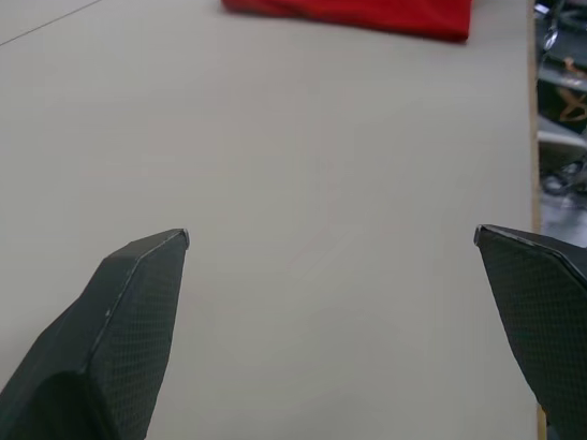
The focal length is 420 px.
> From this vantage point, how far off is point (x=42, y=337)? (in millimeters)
61 mm.
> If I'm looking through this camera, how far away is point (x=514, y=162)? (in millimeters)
247 mm.
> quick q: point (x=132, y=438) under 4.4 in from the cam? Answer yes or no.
Yes.
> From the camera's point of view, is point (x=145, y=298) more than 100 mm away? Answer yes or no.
No.
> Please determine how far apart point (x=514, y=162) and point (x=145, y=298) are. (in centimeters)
23.7 cm.
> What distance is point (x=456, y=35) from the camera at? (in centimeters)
36.4 cm.
